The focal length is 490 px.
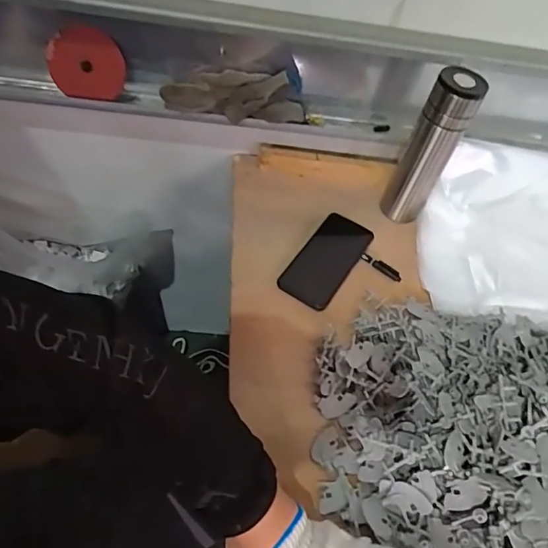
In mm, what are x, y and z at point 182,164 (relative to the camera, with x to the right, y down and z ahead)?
(-159, -190, 842)

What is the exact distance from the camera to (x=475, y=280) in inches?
26.10

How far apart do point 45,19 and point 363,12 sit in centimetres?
42.6

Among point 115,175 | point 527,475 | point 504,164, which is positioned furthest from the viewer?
point 115,175

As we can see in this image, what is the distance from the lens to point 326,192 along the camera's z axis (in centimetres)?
78.7

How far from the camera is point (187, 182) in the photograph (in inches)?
34.42

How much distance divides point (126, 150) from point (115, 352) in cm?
55.4

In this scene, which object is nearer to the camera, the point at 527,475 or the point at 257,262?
the point at 527,475

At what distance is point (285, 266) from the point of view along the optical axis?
688mm

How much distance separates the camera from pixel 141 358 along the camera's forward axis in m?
0.36

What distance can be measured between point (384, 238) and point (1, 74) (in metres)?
0.61

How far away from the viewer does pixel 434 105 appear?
643 mm

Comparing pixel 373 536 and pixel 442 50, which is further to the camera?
pixel 442 50

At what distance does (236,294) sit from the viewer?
25.83 inches

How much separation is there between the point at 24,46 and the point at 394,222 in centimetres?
58.8

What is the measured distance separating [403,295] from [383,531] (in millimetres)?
300

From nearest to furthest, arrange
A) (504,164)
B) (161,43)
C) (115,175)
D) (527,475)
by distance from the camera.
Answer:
1. (527,475)
2. (161,43)
3. (504,164)
4. (115,175)

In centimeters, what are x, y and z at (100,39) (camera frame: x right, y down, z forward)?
(-22.9, -31.1, 64.2)

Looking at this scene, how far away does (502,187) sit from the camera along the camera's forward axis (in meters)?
0.75

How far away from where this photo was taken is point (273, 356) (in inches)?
23.95

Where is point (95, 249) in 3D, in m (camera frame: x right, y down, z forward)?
(-0.363, -0.049, 0.986)

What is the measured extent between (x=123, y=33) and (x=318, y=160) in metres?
0.35

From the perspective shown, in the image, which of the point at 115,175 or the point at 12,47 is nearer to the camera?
the point at 12,47
